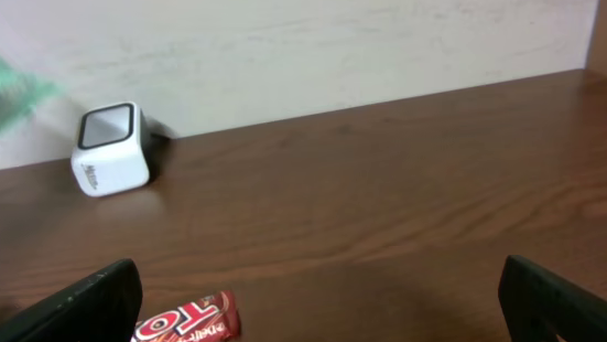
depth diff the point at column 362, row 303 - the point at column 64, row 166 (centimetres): -30.3
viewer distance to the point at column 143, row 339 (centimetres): 25.9
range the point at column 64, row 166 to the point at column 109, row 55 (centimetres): 19.8
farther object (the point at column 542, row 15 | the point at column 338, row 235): point at column 542, row 15
